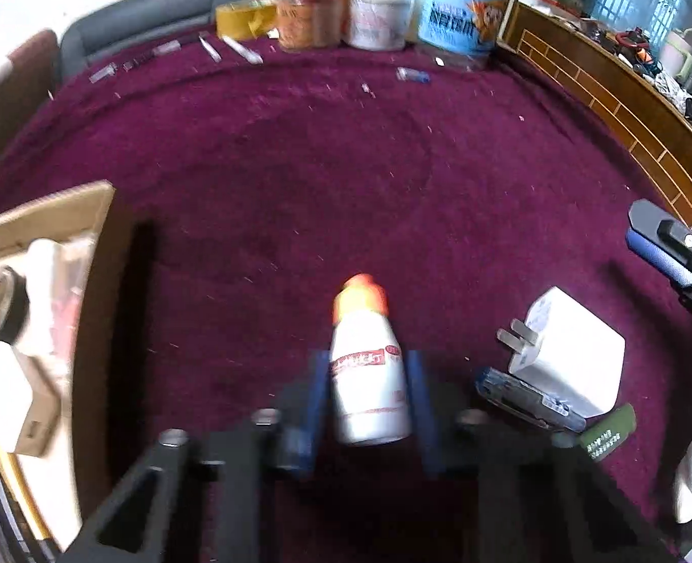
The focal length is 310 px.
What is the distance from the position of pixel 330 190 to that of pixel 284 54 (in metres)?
0.24

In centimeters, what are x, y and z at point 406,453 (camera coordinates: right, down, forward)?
(2.4, 7.2, 11.4)

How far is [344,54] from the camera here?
290mm

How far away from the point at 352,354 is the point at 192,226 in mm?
119

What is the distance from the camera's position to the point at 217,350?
0.427 feet

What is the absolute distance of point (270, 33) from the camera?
0.32 metres

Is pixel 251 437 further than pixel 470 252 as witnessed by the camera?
No

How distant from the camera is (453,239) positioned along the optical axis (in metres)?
0.17

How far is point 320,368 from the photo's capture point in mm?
106

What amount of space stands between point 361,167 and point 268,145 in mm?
68

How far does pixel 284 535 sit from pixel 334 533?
2.0cm

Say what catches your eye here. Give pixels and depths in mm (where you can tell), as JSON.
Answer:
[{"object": "cardboard tray", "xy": [50, 210]}, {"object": "green battery", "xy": [609, 434], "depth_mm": 105}, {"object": "jars", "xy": [380, 6]}, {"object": "small bottle", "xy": [368, 373], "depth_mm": 104}, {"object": "table", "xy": [365, 179], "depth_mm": 186}, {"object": "white charger", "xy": [573, 358], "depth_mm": 110}]

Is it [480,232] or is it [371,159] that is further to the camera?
[371,159]

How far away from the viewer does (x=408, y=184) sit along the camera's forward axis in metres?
0.19

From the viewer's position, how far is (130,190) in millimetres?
173

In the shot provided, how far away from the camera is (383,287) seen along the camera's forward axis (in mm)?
151

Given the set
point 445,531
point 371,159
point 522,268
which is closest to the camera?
point 445,531

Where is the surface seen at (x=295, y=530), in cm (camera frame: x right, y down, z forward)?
(-2.2, 10.0, 9.5)
